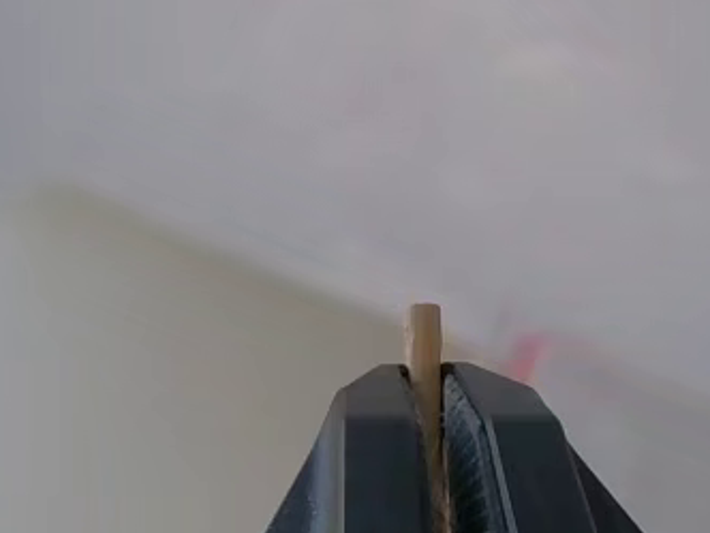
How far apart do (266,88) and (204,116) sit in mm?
62

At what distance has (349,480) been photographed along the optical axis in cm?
6.6

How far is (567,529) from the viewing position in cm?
6.5

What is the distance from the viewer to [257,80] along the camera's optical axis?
75.6cm

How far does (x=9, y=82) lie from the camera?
78.7cm

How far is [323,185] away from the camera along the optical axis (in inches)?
30.27

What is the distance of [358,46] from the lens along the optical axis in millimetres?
744

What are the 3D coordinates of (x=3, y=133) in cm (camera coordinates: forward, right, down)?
(80.5, -33.3, -12.5)

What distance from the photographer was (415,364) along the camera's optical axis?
0.10 metres

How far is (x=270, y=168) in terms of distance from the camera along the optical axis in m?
0.77

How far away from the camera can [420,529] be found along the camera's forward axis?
62mm

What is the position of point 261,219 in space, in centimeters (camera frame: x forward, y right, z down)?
(78.7, -8.6, -4.3)

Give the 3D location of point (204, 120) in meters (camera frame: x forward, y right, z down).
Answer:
(0.770, -0.136, -0.130)
